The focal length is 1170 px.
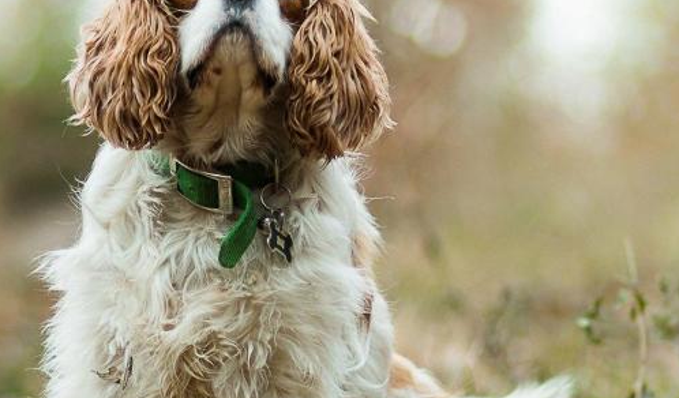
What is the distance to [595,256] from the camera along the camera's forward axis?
890cm

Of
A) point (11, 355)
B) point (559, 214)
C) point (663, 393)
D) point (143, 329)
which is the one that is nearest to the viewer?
point (143, 329)

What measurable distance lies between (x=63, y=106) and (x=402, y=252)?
22.6ft

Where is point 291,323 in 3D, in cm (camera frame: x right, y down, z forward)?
(-13, 33, 308)

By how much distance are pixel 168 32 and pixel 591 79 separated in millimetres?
10565

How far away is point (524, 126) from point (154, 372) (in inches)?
396

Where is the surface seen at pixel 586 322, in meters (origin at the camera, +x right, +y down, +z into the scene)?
(0.78, 0.39, 3.68)

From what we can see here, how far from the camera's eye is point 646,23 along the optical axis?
13.7 meters

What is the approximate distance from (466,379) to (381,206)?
458 cm

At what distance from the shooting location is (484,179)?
12325 millimetres

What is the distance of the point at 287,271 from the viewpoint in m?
3.09

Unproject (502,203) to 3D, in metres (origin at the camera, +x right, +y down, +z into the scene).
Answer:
(1.71, 0.05, 12.21)

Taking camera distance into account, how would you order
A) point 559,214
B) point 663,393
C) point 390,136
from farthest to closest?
point 559,214
point 390,136
point 663,393

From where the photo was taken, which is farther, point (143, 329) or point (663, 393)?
point (663, 393)

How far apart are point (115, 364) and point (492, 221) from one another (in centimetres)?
857

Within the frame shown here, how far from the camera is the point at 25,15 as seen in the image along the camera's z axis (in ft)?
48.2

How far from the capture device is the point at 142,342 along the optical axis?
122 inches

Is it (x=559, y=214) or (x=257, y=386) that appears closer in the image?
(x=257, y=386)

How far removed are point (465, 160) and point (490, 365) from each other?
6883 millimetres

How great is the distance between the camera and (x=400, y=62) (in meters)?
7.98

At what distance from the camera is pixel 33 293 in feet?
27.3

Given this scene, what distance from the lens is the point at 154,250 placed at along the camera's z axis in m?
3.13

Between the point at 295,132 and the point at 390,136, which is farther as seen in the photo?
the point at 390,136
